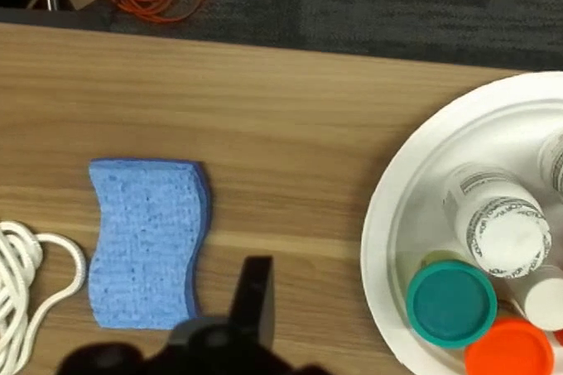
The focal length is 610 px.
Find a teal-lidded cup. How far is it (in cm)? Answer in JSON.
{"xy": [451, 300], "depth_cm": 34.7}
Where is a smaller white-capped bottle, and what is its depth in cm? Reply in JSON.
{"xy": [492, 209], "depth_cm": 30.0}
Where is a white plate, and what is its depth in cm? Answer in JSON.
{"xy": [492, 126], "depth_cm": 36.2}
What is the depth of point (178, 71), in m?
0.374
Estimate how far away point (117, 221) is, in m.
0.377
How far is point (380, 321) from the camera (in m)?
0.388
